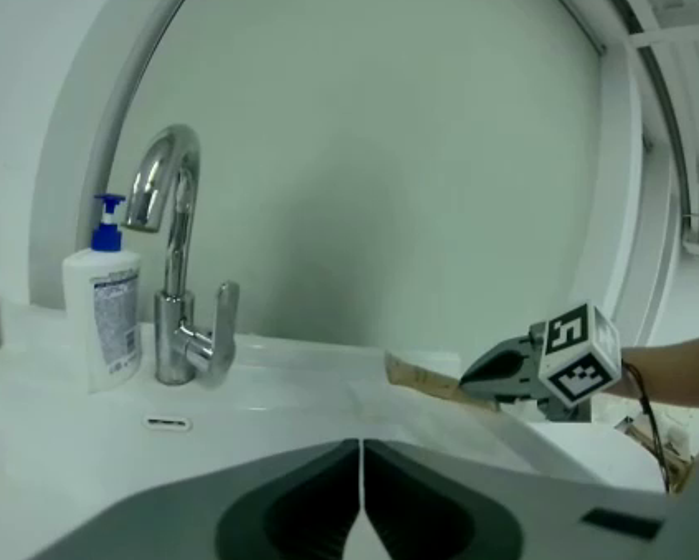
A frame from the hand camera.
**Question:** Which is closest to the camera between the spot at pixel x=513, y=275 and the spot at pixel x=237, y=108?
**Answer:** The spot at pixel x=237, y=108.

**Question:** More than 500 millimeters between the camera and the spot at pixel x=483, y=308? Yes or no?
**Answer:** Yes.

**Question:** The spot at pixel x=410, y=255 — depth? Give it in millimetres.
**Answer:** Approximately 568 millimeters.

